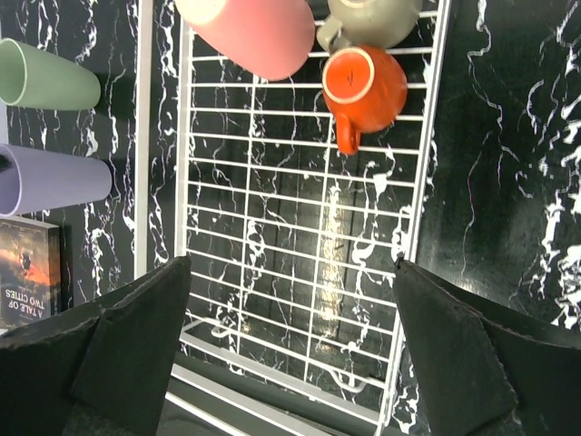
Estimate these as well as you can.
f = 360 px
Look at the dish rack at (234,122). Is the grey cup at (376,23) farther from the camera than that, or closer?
Closer
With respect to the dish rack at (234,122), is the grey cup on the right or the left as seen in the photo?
Right
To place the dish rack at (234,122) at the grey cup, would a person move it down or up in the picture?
Up
